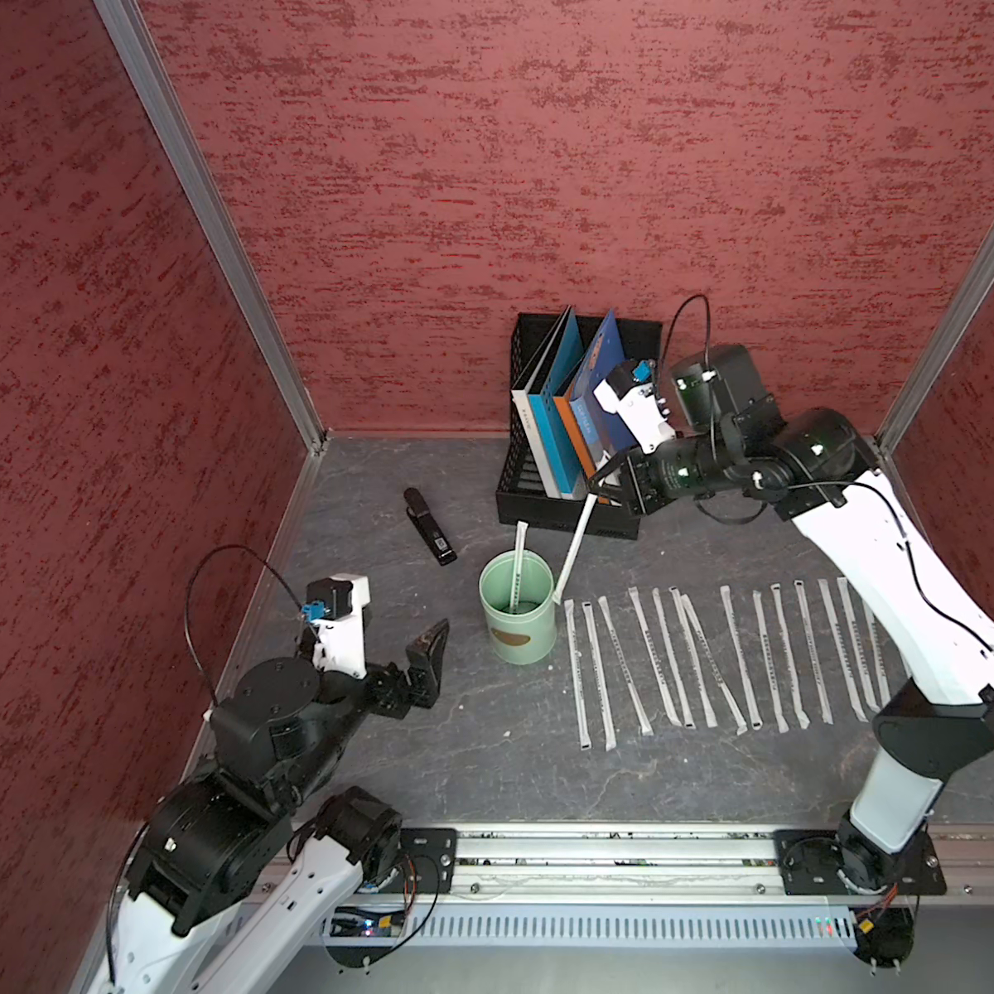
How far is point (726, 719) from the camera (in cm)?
87.3
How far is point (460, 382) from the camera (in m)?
1.167
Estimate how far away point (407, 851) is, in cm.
75.6
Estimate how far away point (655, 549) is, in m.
1.058
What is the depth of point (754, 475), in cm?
46.8
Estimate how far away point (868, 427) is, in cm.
125.3
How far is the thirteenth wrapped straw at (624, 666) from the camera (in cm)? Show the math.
Real span ≈ 23.0 cm
Edges: (600, 596), (649, 737)
Span in the image = √((649 - 600)² + (737 - 596)²) = 149 px
Focal length ≈ 600 px
Depth = focal length × real span / span in the image = 600 × 23.0 / 149 = 92.6 cm
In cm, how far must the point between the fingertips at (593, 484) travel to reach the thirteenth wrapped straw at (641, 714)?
39.6
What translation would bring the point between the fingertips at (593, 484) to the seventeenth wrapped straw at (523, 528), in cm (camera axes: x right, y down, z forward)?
-9.5, 5.9, 18.4
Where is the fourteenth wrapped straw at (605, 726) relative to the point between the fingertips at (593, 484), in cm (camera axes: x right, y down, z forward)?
2.4, 34.5, 19.1
